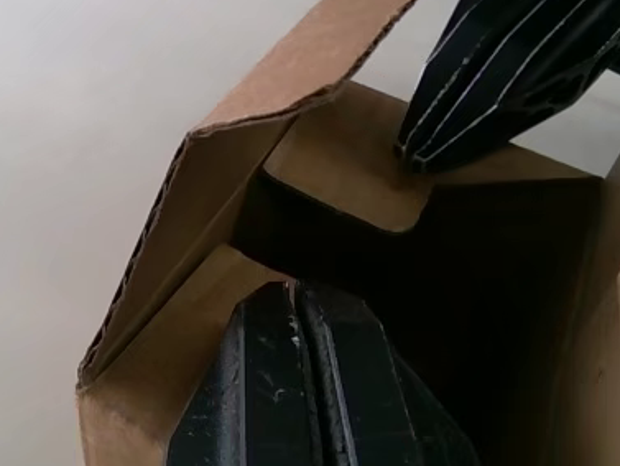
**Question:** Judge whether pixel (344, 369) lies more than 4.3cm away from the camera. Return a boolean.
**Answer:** True

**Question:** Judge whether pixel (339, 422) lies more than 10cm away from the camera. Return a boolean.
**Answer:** False

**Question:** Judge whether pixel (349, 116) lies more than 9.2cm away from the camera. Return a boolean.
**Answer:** True

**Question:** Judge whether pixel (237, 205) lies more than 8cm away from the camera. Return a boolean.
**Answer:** True

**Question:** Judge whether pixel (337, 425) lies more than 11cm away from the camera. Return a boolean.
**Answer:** False

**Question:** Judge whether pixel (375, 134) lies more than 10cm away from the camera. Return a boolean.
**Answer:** True

